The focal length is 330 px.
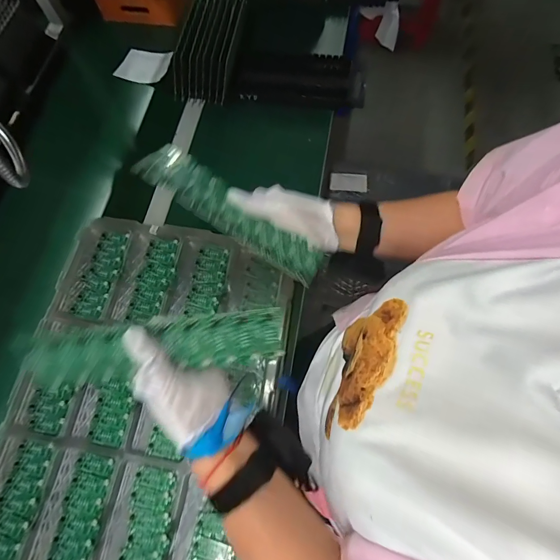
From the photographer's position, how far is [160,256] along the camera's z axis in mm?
588

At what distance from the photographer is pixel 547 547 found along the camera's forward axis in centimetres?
13.3

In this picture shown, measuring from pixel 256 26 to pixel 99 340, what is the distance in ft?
3.020

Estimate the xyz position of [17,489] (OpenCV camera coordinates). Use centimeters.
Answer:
(-38.1, 30.2, 47.8)

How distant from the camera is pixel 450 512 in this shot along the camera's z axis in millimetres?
159

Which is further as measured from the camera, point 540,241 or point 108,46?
point 108,46

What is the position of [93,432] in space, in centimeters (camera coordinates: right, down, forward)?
(-28.3, 23.0, 49.9)

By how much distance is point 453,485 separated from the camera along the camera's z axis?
0.535 feet

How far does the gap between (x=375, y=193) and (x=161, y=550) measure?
35.54 inches

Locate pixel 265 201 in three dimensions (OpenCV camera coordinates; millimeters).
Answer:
(-18, -91, 373)

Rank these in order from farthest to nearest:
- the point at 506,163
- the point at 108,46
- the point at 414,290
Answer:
the point at 108,46, the point at 506,163, the point at 414,290

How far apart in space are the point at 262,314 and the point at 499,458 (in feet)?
0.615

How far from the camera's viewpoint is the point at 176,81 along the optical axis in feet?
2.225

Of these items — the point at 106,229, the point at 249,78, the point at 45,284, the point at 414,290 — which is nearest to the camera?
the point at 414,290

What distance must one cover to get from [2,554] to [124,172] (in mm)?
937

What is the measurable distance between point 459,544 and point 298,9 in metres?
1.047

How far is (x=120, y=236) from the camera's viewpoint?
603 millimetres

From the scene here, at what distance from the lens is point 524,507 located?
14.3cm

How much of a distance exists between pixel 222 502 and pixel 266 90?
2.549 ft

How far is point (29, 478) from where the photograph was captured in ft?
1.579

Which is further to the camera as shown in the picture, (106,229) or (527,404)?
(106,229)

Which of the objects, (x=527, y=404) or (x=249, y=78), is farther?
(x=249, y=78)

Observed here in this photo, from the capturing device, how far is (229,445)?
0.980 feet
